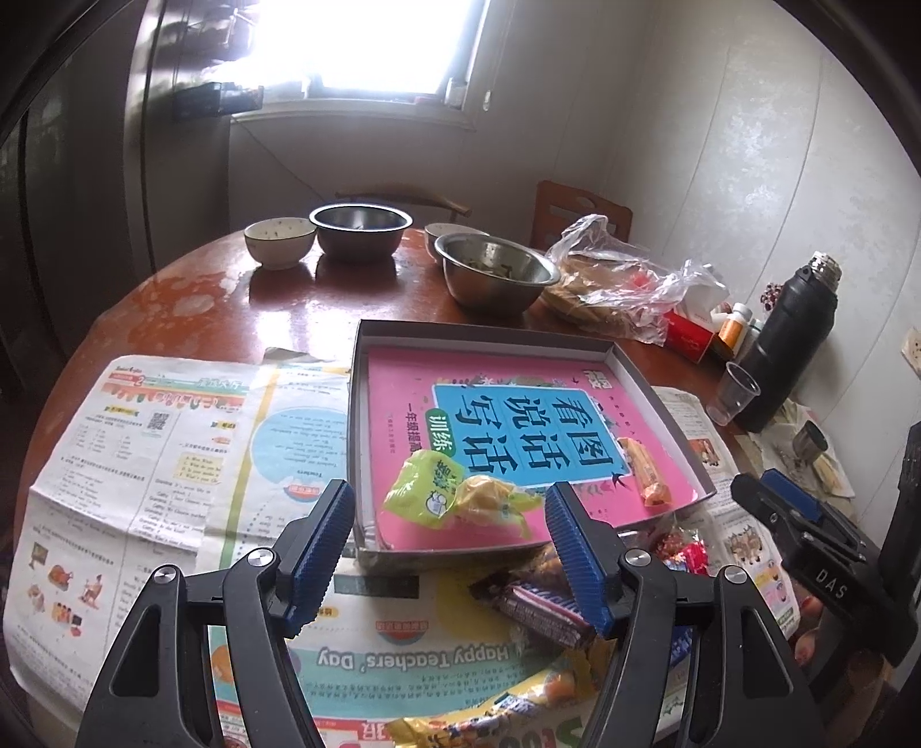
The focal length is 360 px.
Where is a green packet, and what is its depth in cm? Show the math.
Position in the image: (429, 489)
Opposite edges: (398, 474), (454, 502)
Apparent size = sqrt((454 - 398)^2 + (502 - 474)^2) = 63 px
Physical size ≈ 3.8 cm
Distance from the camera = focal length * physical size / apparent size = 360 * 3.8 / 63 = 21.7 cm
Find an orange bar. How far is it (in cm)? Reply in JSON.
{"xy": [648, 469], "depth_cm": 26.5}
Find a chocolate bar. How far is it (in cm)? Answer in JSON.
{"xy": [541, 605], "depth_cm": 16.4}
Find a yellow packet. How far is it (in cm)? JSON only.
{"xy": [495, 501], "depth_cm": 21.1}
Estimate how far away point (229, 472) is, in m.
0.217
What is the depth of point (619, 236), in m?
1.184
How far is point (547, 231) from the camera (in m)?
1.154
